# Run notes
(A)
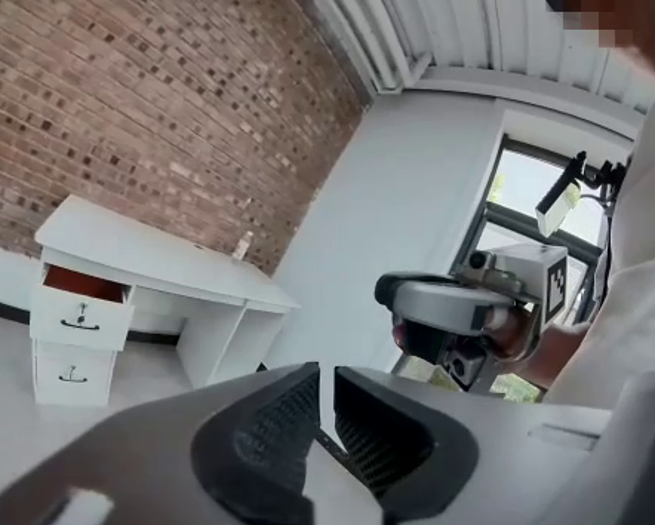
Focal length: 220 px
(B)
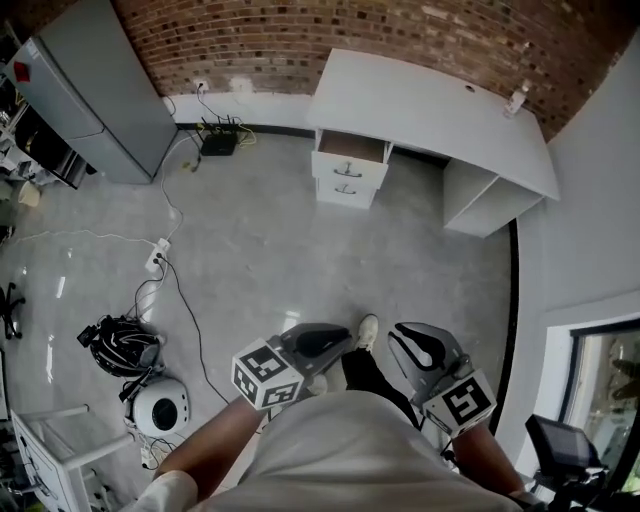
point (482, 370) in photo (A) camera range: 0.17 meters.
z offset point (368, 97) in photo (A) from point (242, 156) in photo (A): 0.51 meters.
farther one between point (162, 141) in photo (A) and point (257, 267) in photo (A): Point (257, 267) in photo (A).
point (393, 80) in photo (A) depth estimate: 1.43 meters.
